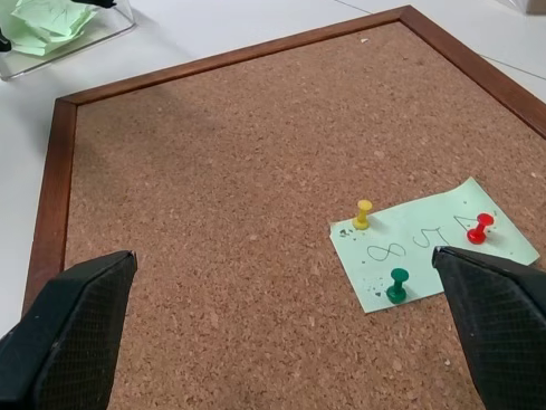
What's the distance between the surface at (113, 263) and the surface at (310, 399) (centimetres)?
Around 9.9 centimetres, point to point.
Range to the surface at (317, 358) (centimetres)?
Roughly 16.5 centimetres from the viewpoint.
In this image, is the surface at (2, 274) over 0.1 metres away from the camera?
Yes.
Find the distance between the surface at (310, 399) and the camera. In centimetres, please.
The camera is 15.5 centimetres from the surface at (310, 399).
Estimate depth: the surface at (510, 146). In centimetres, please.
Somewhere near 23.7 centimetres.
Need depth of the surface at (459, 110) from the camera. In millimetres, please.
It's roughly 263 millimetres from the lens.
